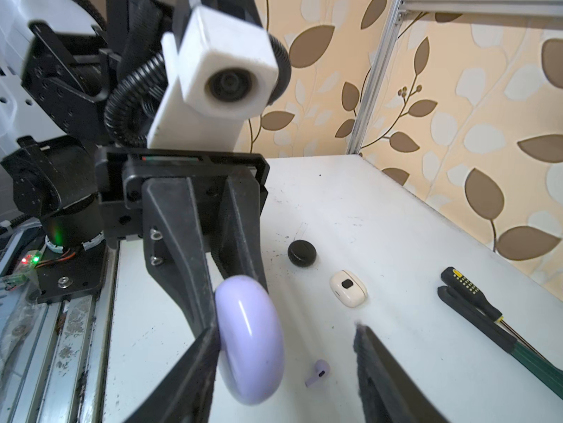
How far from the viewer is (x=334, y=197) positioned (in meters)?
0.587

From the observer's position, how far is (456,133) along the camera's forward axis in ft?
1.913

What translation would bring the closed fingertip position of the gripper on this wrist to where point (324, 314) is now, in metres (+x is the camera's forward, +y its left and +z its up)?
(0.242, -0.061, -0.087)

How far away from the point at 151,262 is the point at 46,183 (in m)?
0.221

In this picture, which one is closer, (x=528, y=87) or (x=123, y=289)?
(x=123, y=289)

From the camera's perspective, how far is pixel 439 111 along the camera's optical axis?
613 millimetres

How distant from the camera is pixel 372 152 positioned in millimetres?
829

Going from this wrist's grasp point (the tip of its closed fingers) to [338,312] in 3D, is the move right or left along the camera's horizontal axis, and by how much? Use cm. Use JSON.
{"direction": "right", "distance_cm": 8.1}

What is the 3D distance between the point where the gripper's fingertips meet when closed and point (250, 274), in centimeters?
3.7

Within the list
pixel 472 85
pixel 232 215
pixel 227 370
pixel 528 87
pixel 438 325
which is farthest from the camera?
pixel 472 85

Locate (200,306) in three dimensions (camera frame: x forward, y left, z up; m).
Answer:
(0.107, 0.036, -0.039)

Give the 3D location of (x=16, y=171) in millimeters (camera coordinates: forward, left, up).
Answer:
(250, 274, 39)

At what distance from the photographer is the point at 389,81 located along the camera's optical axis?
739 mm

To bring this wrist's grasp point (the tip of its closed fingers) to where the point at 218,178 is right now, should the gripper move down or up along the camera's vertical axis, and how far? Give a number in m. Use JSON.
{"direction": "up", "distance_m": 0.067}

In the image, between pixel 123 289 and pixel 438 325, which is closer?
pixel 123 289

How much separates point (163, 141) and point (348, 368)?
0.300m

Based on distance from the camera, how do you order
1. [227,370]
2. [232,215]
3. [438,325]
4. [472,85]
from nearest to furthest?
[227,370]
[232,215]
[438,325]
[472,85]

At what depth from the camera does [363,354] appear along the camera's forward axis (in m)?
0.086

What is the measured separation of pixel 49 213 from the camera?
0.282 meters

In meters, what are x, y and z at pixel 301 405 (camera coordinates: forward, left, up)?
(0.253, -0.021, -0.190)

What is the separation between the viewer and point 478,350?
1.083ft

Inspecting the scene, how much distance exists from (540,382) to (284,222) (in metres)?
0.420

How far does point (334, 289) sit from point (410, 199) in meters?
0.420

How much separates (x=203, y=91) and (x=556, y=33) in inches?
26.63

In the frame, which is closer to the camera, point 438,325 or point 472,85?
point 438,325

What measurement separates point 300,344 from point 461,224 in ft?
1.786

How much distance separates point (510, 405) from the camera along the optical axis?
0.925 feet
